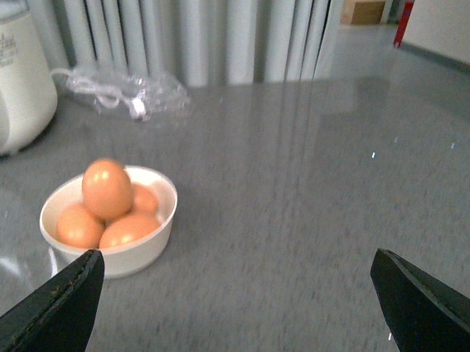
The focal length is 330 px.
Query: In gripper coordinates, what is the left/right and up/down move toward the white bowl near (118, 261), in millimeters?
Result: left by 78 millimeters and down by 113 millimeters
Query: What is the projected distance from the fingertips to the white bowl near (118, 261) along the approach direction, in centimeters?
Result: 12.0 centimeters
